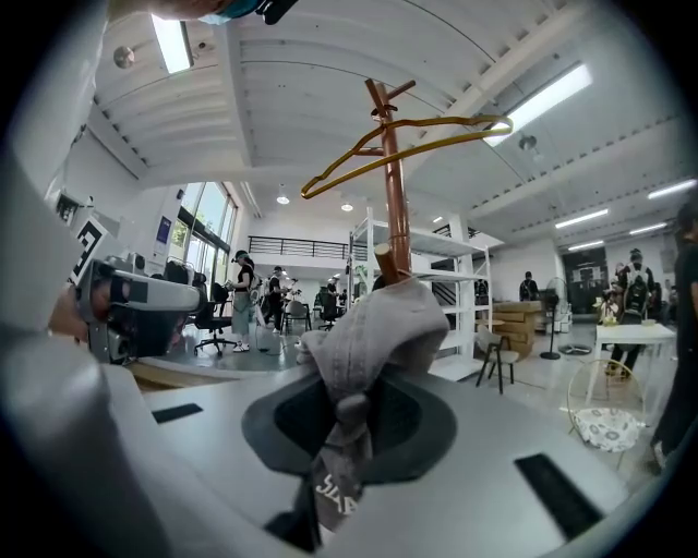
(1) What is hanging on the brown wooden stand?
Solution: A yellowish-brown clothes hanger
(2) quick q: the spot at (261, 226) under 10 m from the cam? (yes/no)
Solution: Yes
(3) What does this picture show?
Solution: A fisheye view of a gripper close to grey fabric and a wooden stand with a hanger, in a big white room with people in the background.
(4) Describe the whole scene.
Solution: A brown wooden stand with a hanger and some grey fabric is close to the camera, with white shelves behind it. The setting is a large, bright room with a white ceiling, long ceiling lights, tall windows and a railed upper level. Several people, chairs and tables are spread around the background.
